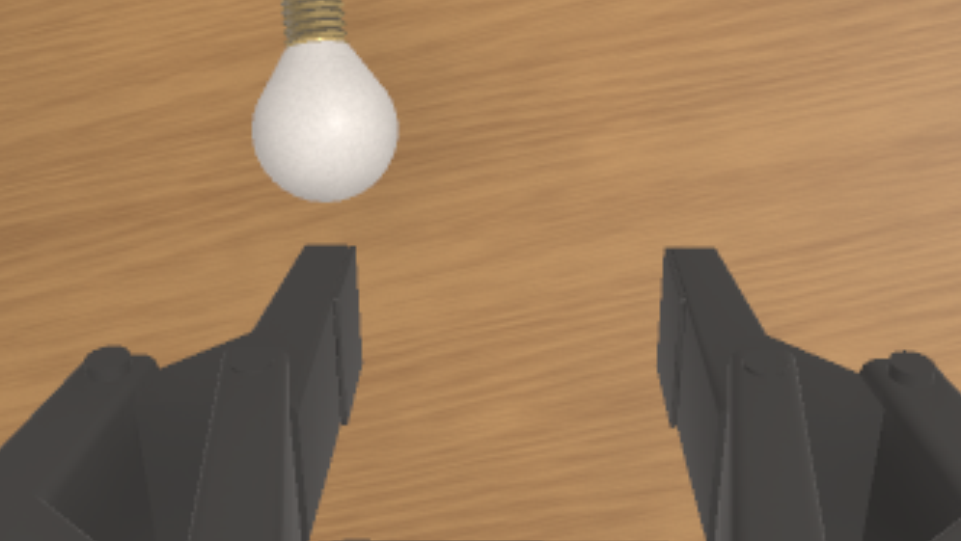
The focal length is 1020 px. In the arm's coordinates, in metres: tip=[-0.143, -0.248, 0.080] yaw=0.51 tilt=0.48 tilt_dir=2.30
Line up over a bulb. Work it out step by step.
Bulb: pixel (322, 105)
Going straight down, the gripper lands at: (542, 287)
Offset right in the picture ≈ -0.036 m
Offset up in the picture ≈ 0.032 m
Picture right, in the arm's axes = (cos(yaw), sin(yaw)) = (cos(0.51), sin(0.51)) = (0.873, 0.488)
Picture up, in the arm's axes = (-sin(yaw), cos(yaw)) = (-0.488, 0.873)
Move = offset right × picture right + offset up × picture up = -0.036 × (0.873, 0.488) + 0.032 × (-0.488, 0.873) = (-0.047, 0.010) m
Target = tip + move = (-0.143, -0.248) + (-0.047, 0.010) = (-0.190, -0.238) m
Length of the move = √((-0.047)² + 0.010²) = 0.048 m
Lined up before moving (within 0.02 m)? 0.048 ≥ 0.02, so no
